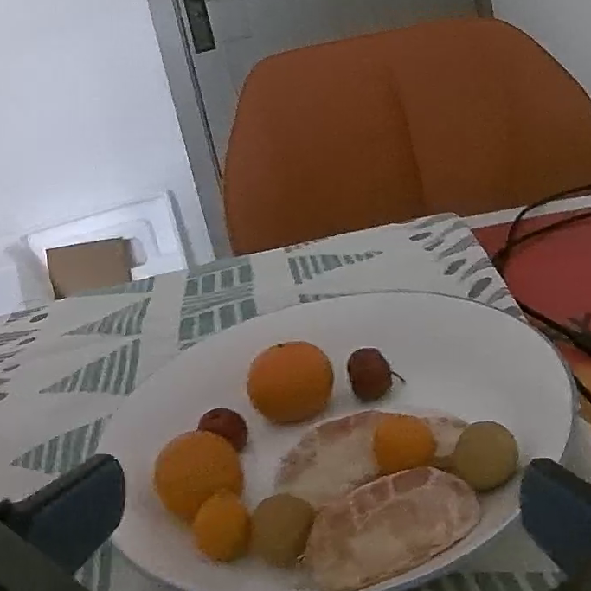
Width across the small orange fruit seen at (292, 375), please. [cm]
4.1 cm
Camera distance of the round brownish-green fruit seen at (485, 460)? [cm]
23.2 cm
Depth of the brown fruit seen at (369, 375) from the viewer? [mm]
314 mm
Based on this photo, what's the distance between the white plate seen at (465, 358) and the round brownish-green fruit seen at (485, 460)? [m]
0.082 m
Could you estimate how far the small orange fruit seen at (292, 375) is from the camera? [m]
0.308 m
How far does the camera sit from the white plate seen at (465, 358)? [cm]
30.6 cm
